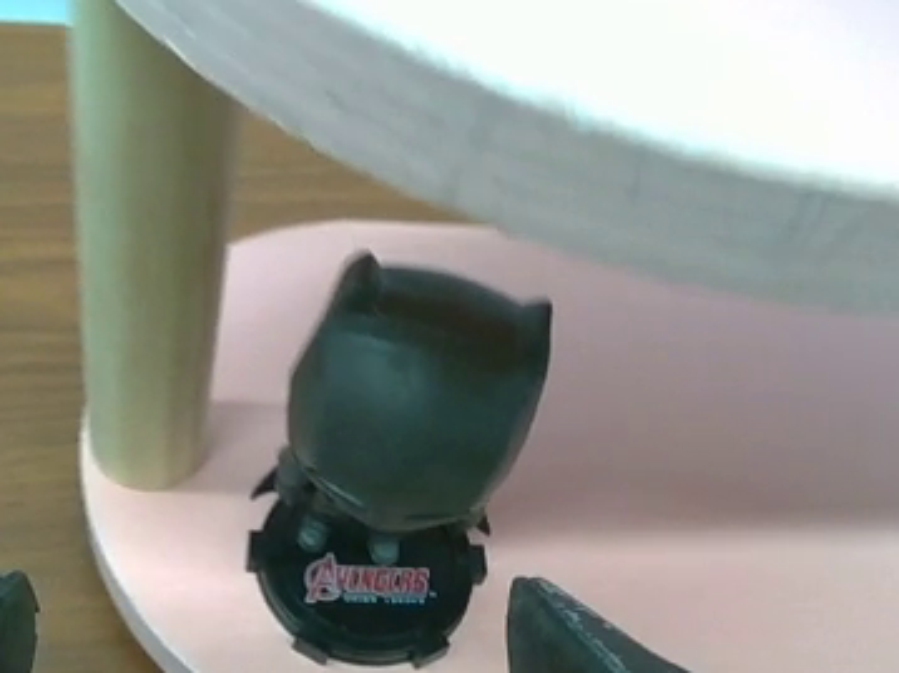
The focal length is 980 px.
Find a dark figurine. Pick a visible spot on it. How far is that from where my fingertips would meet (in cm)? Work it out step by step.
Where the fingertips would meet: pixel (268, 612), depth ≈ 14.8 cm
Dark figurine: pixel (420, 372), depth ≈ 16.2 cm
Forward = object depth - fingertip depth = 16.2 - 14.8 = 1.4 cm
Right of the fingertips ≈ 2.4 cm
Down from the fingertips ≈ -3.7 cm
Total distance = √(forward² + right² + down²) = √(1.4² + 2.4² + (-3.7)²) = 4.6 cm
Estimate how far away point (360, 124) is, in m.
0.092
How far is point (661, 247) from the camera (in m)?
0.091
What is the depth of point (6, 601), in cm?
13.6
